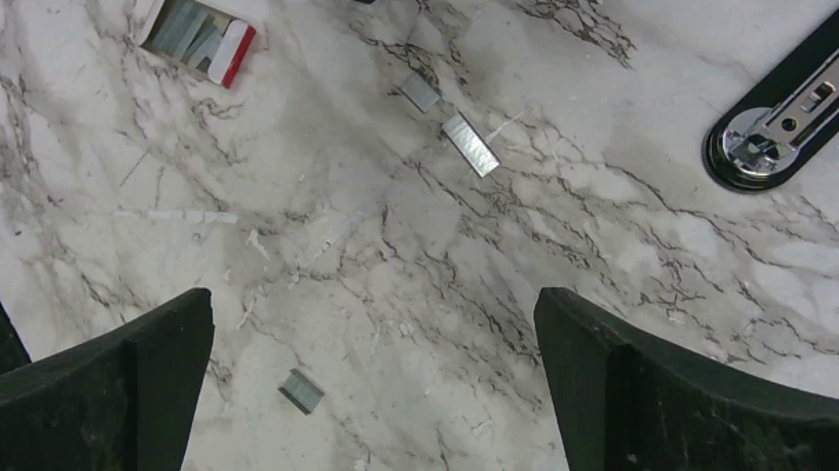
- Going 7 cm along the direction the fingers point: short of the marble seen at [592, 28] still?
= Yes.
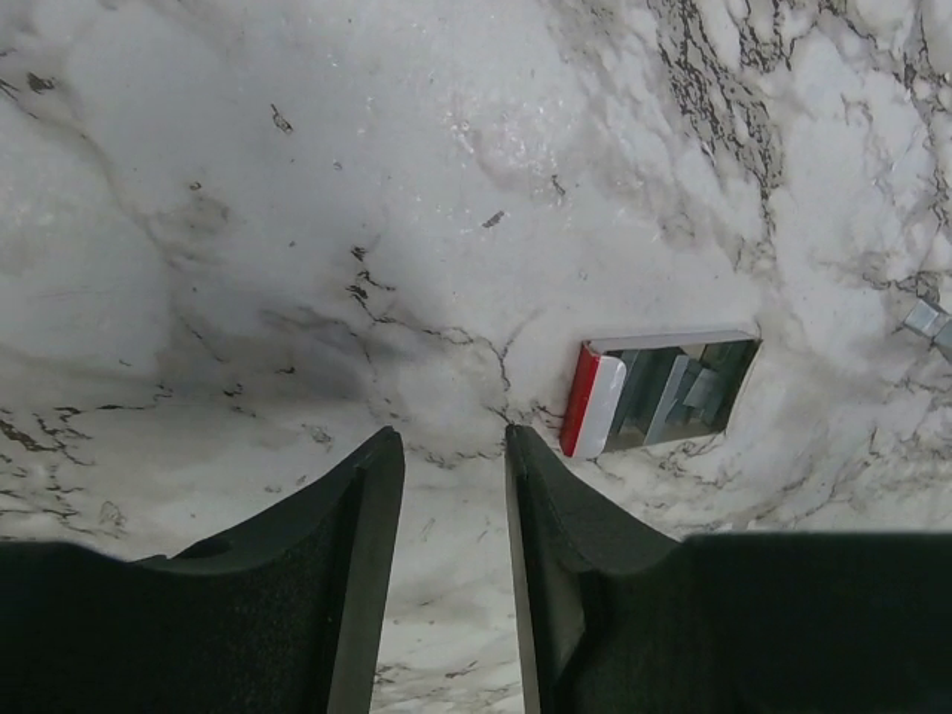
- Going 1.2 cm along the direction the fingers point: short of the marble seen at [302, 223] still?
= Yes.
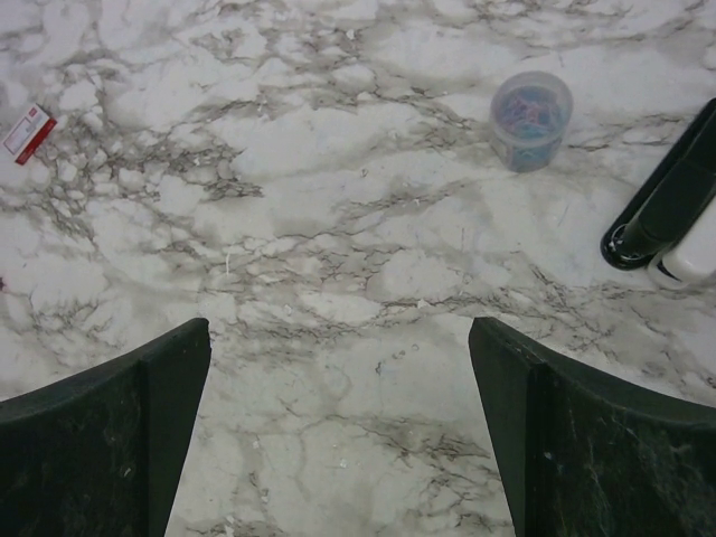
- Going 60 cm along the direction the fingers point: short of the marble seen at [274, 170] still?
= No.
